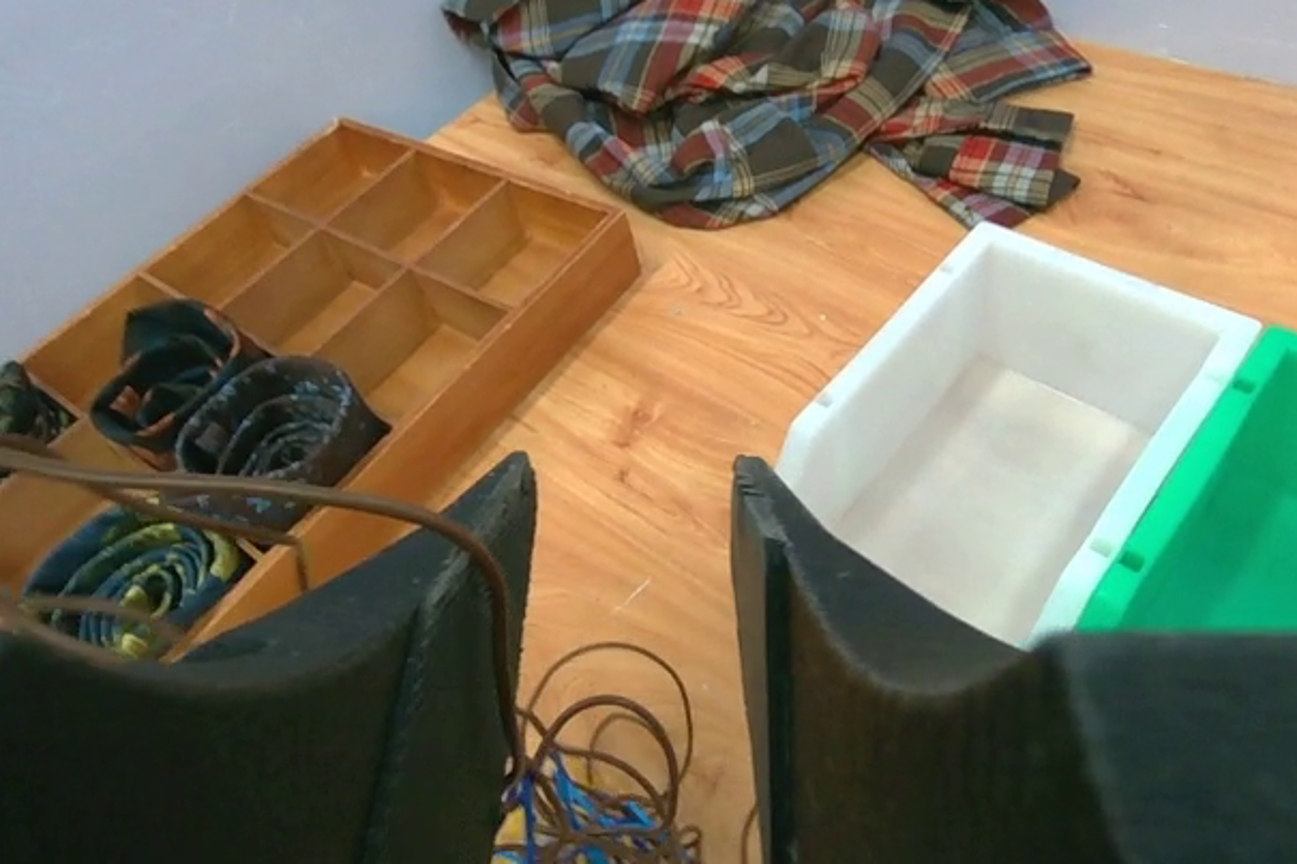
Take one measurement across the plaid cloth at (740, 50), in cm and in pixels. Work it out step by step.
Actual span ~ 41.6 cm
Opposite edges: (489, 50), (1075, 50)
Apparent span = 1075 - 489 = 586 px
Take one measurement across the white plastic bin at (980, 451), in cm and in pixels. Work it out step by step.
Actual span ~ 11.8 cm
Opposite edges: (884, 327), (1150, 497)
Apparent span = sqrt((1150 - 884)**2 + (497 - 327)**2) = 316 px
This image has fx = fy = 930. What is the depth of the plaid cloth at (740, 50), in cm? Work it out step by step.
Depth = focal length * actual span / apparent span = 930 * 41.6 / 586 = 66.0 cm
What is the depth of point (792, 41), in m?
0.623
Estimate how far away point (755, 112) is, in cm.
59.1
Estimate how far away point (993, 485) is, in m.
0.411
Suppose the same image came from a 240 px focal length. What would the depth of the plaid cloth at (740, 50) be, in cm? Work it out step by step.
Depth = focal length * actual span / apparent span = 240 * 41.6 / 586 = 17.0 cm
